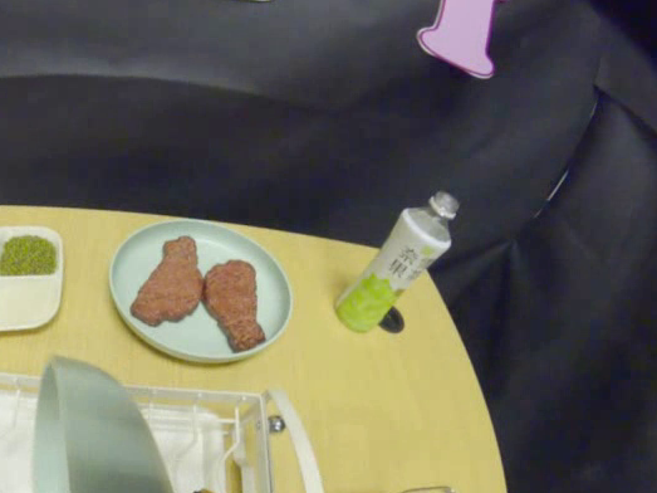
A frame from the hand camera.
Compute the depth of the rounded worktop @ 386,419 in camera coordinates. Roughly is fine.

It's 44 cm away.

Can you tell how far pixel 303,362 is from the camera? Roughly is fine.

45 cm or so.

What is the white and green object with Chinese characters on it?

A drink bottle

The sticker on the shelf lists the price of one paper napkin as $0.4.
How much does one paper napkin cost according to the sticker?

$0.4

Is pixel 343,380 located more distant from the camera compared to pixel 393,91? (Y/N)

N.

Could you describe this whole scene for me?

A light wood table with a curved edge stands in front of dark, draped material. On it are a plate of food, a small white dish with green bits in it, a bottle and a white wire rack. A pink shape hangs or sits against the dark background near the top.

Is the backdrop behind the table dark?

Yes, the backdrop behind the table is dark.

